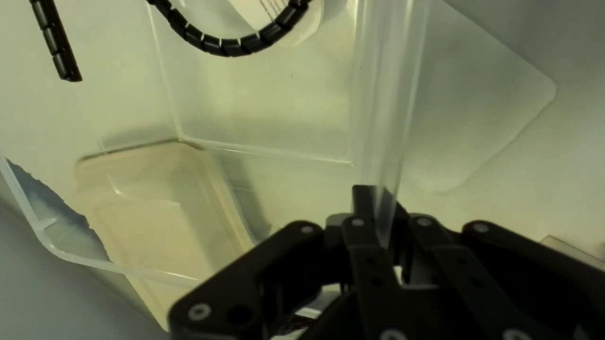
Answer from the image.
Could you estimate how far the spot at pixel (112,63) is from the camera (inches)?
12.6 inches

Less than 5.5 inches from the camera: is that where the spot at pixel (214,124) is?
No

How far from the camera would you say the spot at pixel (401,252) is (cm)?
13.6 centimetres

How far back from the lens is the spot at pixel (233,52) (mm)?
260 millimetres

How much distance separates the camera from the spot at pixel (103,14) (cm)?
29.8 centimetres

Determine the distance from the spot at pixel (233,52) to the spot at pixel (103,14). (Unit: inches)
5.3 inches

